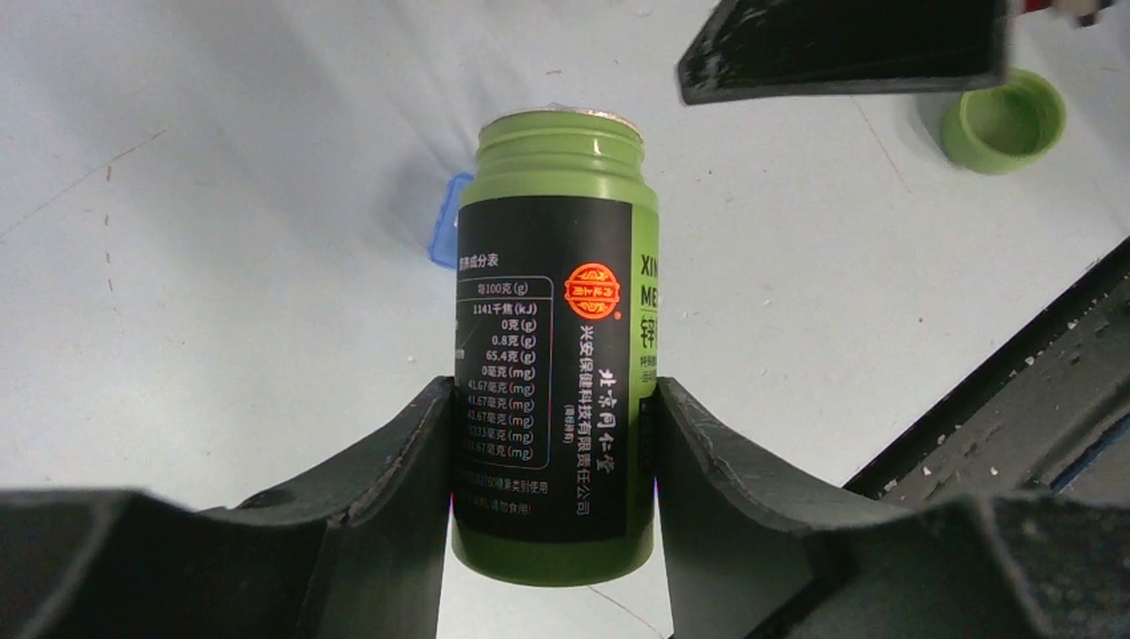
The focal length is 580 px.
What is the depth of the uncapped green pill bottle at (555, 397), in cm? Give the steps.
Physical span ≈ 10.1 cm
Endpoints: (555, 109), (555, 586)
Apparent span = 586 - 109 = 477 px
Depth = focal length · physical span / apparent span = 580 · 10.1 / 477 = 12.3 cm
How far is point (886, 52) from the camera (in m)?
0.14
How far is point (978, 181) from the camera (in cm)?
30.1
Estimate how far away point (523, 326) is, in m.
0.12
